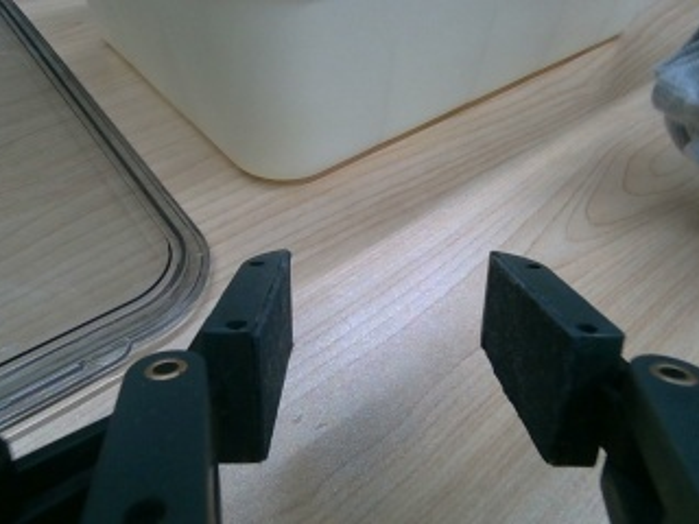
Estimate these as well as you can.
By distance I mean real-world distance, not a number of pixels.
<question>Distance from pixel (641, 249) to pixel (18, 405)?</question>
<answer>approximately 20.6 centimeters</answer>
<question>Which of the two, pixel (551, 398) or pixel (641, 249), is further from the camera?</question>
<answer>pixel (641, 249)</answer>
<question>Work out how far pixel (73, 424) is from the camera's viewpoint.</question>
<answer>approximately 12.1 centimeters</answer>
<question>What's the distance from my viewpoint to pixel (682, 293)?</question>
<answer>approximately 16.3 centimeters</answer>
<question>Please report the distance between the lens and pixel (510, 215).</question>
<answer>approximately 18.4 centimeters</answer>
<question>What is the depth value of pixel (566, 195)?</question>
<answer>approximately 19.4 centimeters</answer>
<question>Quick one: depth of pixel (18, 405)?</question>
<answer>approximately 12.2 centimeters</answer>
